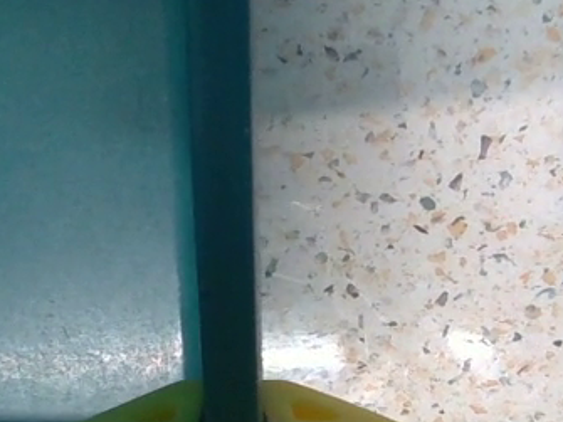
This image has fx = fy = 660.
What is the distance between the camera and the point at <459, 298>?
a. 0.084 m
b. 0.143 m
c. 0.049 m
b
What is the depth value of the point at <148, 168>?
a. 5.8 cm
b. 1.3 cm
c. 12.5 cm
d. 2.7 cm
c
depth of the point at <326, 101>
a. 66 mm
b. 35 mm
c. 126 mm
c
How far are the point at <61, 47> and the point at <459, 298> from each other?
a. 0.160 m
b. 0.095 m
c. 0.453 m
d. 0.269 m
b
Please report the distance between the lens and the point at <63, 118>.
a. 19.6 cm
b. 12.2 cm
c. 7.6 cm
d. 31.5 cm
b
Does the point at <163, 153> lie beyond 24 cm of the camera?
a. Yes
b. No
b
